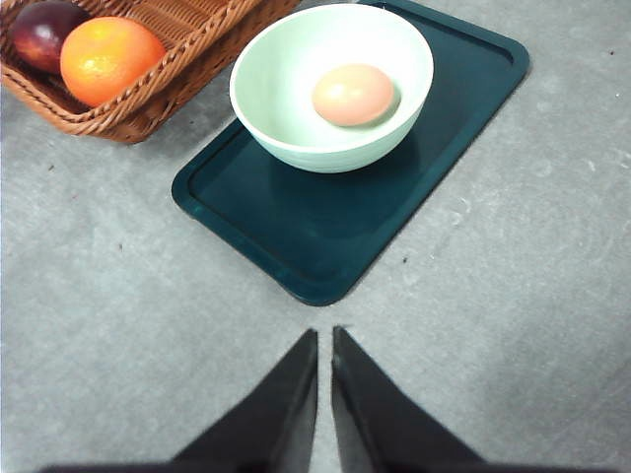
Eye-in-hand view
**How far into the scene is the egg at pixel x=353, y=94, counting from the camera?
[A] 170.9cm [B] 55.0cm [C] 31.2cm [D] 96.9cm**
[C]

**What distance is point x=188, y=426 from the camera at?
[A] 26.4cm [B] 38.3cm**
[A]

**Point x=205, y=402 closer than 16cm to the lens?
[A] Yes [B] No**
[B]

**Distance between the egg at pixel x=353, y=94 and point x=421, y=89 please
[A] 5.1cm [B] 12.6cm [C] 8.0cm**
[A]

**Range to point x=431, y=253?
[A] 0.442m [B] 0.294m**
[B]

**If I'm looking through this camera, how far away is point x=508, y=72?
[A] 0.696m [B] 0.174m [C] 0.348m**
[C]

